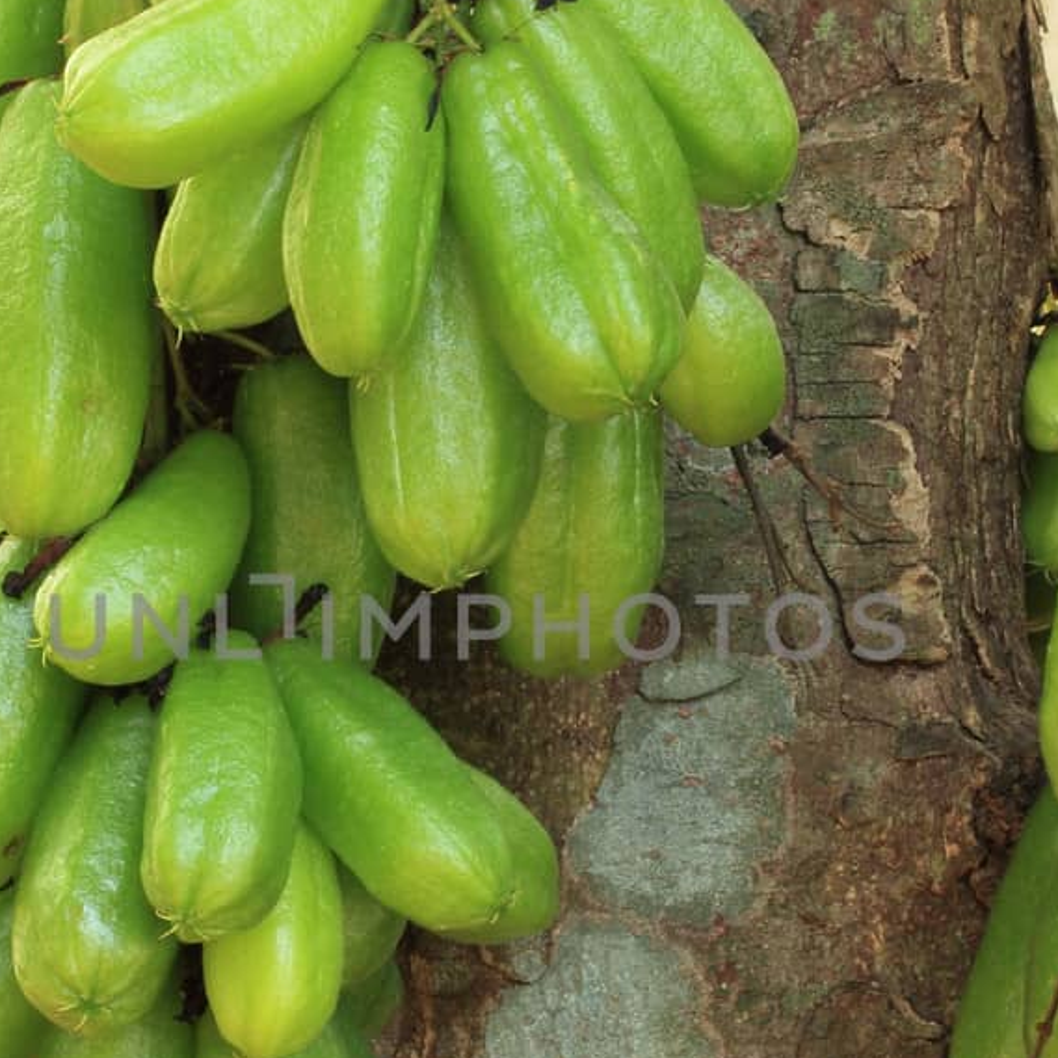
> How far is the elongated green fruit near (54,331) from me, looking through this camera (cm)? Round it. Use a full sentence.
The elongated green fruit near (54,331) sits 66 centimetres from the camera.
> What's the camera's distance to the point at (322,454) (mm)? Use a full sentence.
The z-distance from the camera to the point at (322,454) is 678 millimetres.
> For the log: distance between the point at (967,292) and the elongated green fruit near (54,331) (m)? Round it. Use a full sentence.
The straight-line distance between the point at (967,292) and the elongated green fruit near (54,331) is 0.18 metres.
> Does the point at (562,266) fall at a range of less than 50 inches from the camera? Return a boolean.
True
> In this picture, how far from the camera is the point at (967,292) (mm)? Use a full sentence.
The point at (967,292) has a depth from the camera of 761 millimetres.
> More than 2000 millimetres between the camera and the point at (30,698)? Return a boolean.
False
